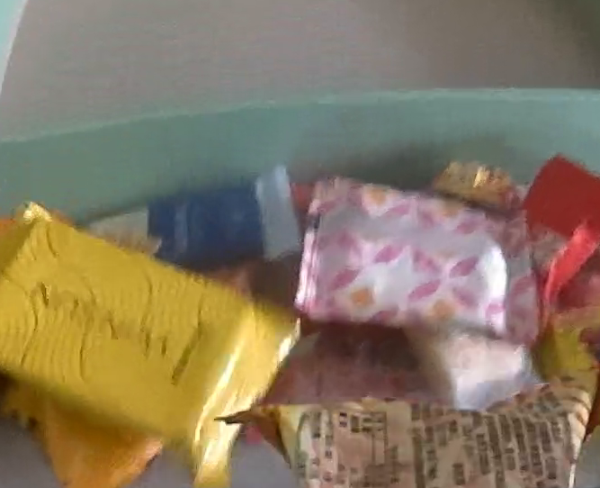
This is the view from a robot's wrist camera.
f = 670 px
Estimate the extra distance from the camera to the surface at (446, 185) compared with the surface at (226, 447). [inches]
3.0

How much distance lies between the surface at (245, 133) and the surface at (446, 185), point to point in inches?
3.3

what depth is the surface at (64, 82) at
[inches]
13.5

Distance of the surface at (111, 171) from the lens in inches?
10.1

